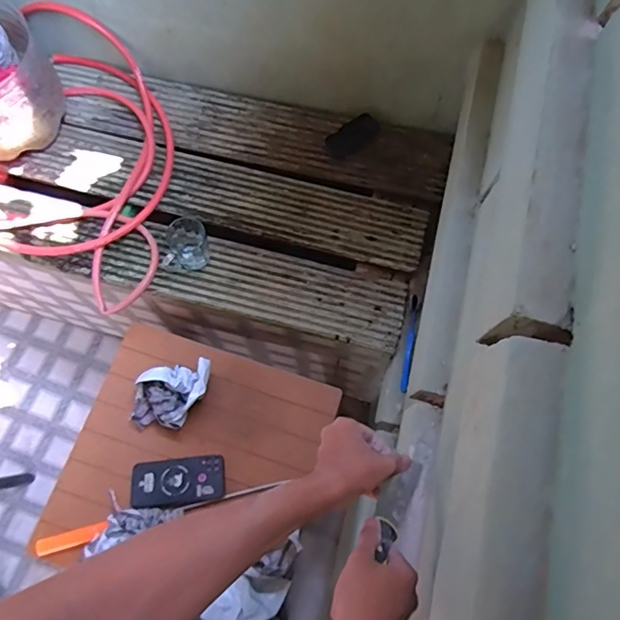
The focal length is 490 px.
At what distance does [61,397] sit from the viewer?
1.406 meters

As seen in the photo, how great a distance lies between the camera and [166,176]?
3.335 feet

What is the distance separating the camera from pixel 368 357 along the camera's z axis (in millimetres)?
969

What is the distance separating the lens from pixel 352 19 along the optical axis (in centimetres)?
86.6

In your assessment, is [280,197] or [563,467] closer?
[563,467]

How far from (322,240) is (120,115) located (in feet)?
1.750

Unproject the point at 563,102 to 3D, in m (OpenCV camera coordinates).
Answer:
(0.208, -0.170, 0.404)

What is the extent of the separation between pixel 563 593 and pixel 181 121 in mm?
1044

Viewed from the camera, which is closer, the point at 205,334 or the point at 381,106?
the point at 381,106

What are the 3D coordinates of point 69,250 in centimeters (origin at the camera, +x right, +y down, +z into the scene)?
(-45.1, -11.3, 92.5)

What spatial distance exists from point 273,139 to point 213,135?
127 millimetres

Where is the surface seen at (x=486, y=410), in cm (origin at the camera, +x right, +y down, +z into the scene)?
(12.5, 7.1, 35.0)

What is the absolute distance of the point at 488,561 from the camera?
0.973ft

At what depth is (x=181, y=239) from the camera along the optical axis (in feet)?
3.194

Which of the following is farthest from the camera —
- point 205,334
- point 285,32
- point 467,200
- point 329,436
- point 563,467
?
point 205,334

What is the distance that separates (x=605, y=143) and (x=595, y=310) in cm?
13.4

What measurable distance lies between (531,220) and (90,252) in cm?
81.4

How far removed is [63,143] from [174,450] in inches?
27.19

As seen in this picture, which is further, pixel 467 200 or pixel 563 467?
pixel 467 200

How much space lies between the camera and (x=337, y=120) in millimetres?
1039

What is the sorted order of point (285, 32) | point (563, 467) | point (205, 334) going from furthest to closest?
1. point (205, 334)
2. point (285, 32)
3. point (563, 467)

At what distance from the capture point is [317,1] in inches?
33.59

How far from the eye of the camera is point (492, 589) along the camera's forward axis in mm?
291
